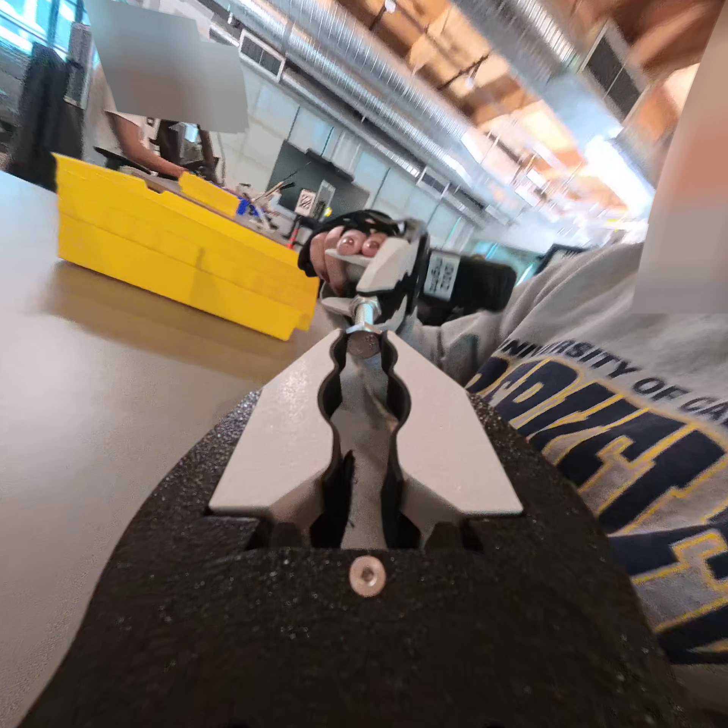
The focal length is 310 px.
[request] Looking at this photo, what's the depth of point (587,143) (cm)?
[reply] 282.0
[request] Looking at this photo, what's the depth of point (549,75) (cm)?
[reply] 239.0
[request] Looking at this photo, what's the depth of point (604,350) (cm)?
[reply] 27.5
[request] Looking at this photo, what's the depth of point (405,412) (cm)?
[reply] 9.1
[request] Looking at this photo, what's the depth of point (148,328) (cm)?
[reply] 30.0
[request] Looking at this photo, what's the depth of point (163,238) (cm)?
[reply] 34.3
